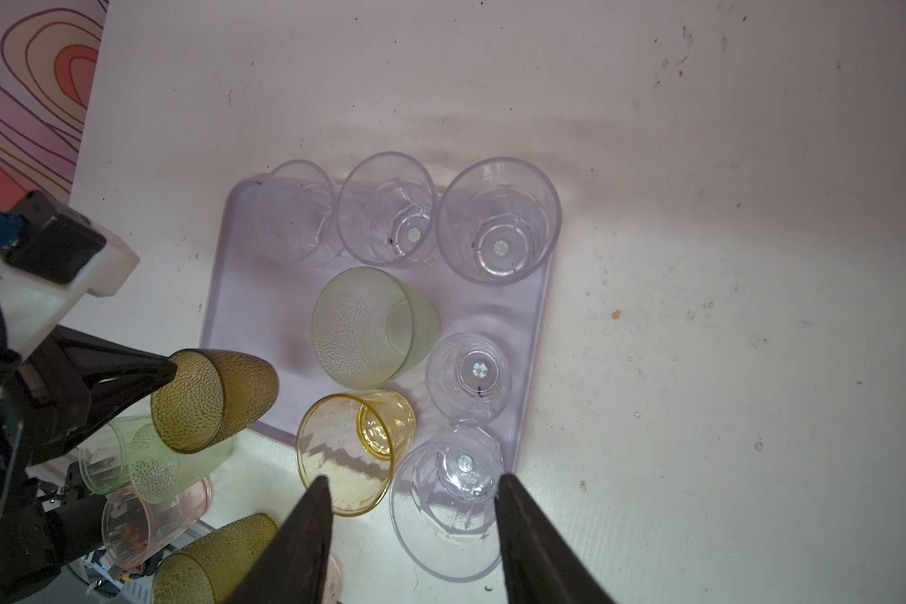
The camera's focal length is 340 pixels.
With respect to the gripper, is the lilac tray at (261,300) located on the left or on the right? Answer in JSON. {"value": "left"}
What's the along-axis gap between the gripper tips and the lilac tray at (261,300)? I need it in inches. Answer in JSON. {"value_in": 11.7}
